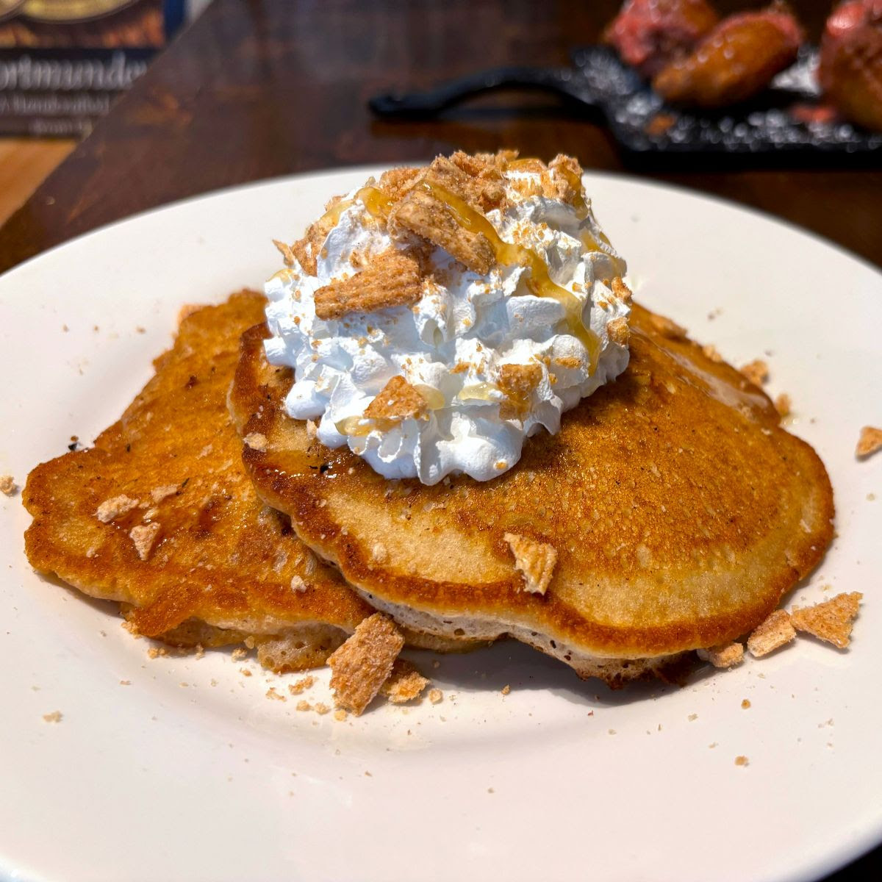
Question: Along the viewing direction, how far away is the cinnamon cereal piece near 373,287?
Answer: About 10.1 inches

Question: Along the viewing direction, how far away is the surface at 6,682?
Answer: About 9.7 inches

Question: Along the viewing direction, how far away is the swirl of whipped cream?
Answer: About 10.3 inches

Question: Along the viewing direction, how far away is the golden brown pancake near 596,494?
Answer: About 10.4 inches

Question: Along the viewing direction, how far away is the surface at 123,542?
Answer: About 10.7 inches

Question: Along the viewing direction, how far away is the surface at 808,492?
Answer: About 11.4 inches

